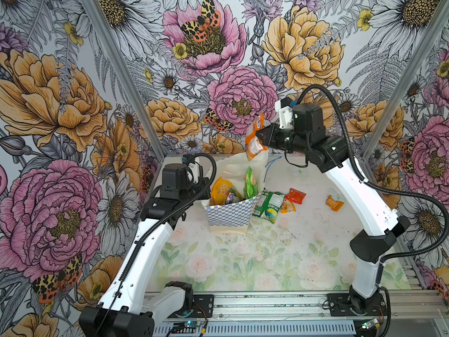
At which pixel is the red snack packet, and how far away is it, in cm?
(296, 196), 101.2 cm
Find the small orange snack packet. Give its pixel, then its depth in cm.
(336, 206), 101.2 cm
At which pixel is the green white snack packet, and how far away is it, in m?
(267, 204), 0.987 m
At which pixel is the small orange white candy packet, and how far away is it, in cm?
(287, 206), 99.2 cm
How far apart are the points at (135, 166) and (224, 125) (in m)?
0.468
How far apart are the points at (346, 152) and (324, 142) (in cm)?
5.4
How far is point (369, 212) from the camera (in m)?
0.472
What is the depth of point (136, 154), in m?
1.002
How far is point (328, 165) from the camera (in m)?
0.488
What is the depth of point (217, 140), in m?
1.186
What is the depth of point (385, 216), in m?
0.467
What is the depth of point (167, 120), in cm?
107.9
